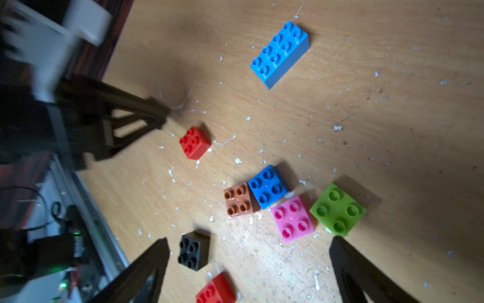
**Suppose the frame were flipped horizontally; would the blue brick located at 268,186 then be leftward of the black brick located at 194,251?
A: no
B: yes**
B: yes

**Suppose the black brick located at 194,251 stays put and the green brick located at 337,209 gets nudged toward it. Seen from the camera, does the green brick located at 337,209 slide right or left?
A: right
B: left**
B: left

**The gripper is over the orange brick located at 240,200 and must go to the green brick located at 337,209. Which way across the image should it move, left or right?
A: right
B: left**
A: right

